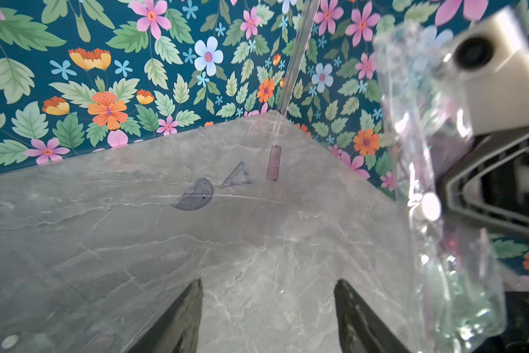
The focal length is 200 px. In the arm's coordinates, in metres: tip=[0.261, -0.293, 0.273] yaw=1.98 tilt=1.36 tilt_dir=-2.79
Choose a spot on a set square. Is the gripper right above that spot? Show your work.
Set square: at (236, 177)
Going straight down, the gripper lands: below the picture
Gap right in the picture ≈ -0.031 m
Gap up in the picture ≈ 0.349 m
Picture right, in the arm's axes = (cos(yaw), sin(yaw)) = (cos(1.98), sin(1.98)) = (-0.398, 0.917)
Picture up, in the arm's axes = (-sin(yaw), cos(yaw)) = (-0.917, -0.398)
Move = gap right × picture right + gap up × picture up = -0.031 × (-0.398, 0.917) + 0.349 × (-0.917, -0.398) = (-0.308, -0.167) m
New position = tip + move = (0.261, -0.293) + (-0.308, -0.167) = (-0.047, -0.460) m
Distance to move = √((-0.308)² + (-0.167)²) = 0.350 m
Lined up (within 0.02 m)? 0.350 ≥ 0.02, so no
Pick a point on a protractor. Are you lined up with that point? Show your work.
Protractor: at (195, 196)
Going straight down, the gripper lands: below the picture
Gap right in the picture ≈ -0.109 m
Gap up in the picture ≈ 0.272 m
Picture right, in the arm's axes = (cos(yaw), sin(yaw)) = (cos(1.98), sin(1.98)) = (-0.398, 0.917)
Picture up, in the arm's axes = (-sin(yaw), cos(yaw)) = (-0.917, -0.398)
Move = gap right × picture right + gap up × picture up = -0.109 × (-0.398, 0.917) + 0.272 × (-0.917, -0.398) = (-0.206, -0.208) m
New position = tip + move = (0.261, -0.293) + (-0.206, -0.208) = (0.055, -0.501) m
Distance to move = √((-0.206)² + (-0.208)²) = 0.293 m
Lined up (within 0.02 m)? 0.293 ≥ 0.02, so no
